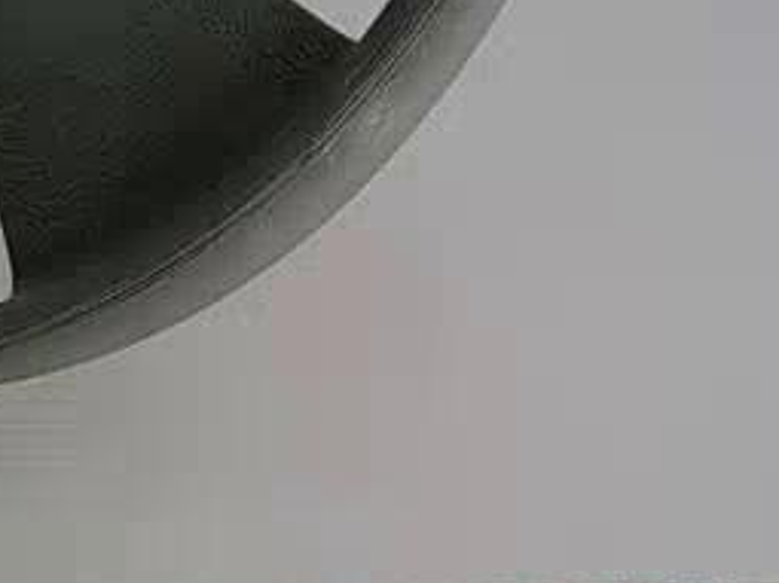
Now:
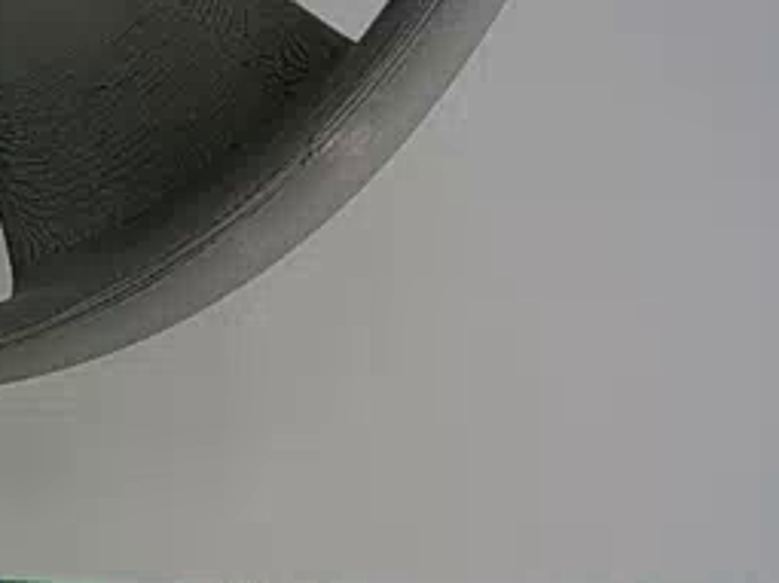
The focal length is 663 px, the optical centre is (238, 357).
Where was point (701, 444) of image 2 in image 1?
[704, 452]
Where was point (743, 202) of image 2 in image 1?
[728, 262]
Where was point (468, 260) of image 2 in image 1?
[520, 309]
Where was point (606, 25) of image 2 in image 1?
[622, 121]
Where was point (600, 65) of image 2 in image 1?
[618, 152]
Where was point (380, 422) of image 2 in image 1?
[451, 446]
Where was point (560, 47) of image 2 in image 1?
[588, 136]
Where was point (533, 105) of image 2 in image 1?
[568, 182]
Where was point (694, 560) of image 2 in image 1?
[703, 545]
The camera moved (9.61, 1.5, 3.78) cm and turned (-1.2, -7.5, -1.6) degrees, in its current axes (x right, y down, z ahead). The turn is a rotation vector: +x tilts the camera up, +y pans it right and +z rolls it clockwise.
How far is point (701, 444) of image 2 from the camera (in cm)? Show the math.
Match in image 1: (704, 452)
Lens distortion: small
With the camera's turn undone = (704, 452) rotated by (1.2, 7.5, 1.6) degrees = (843, 463)
Disparity in x = 843 − 701 = 142 px
Pixels from centre = 843 − 238 = 605 px
Depth = (focal length × move right − pixels from centre × move ahead) ÷ disparity = (663 × 9.61 − 605 × 3.78) ÷ 142 = (6371.43 − 2286.9) ÷ 142 = 4084.53 ÷ 142 = 28.8 cm
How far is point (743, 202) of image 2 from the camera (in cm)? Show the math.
Match in image 1: (728, 262)
Lens distortion: too large to triangulate
Depth ≈ 27.5 cm
